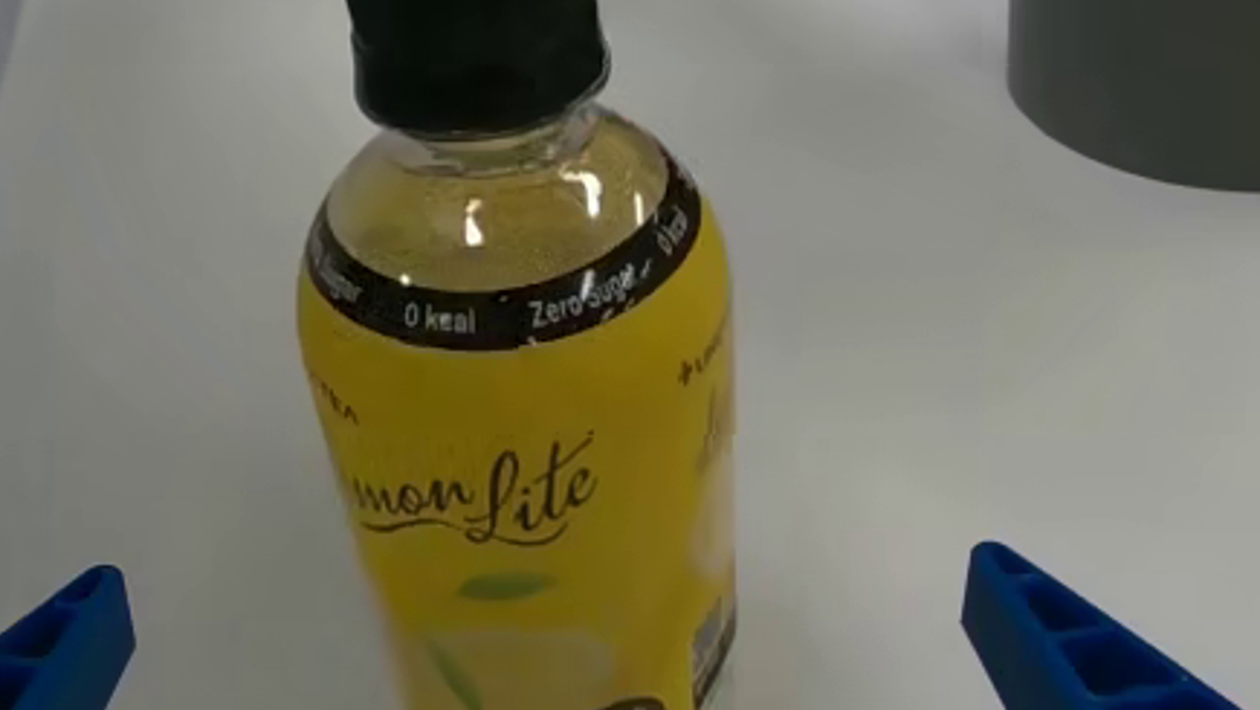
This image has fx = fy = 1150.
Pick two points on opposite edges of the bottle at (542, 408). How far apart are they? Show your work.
True size ≈ 5.9 cm
Opposite edges: (316, 414), (733, 403)
Size in pixels = √((733 - 316)² + (414 - 403)²) = 417 px
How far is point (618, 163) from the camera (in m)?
0.15
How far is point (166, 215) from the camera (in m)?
0.47
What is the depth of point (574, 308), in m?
0.14
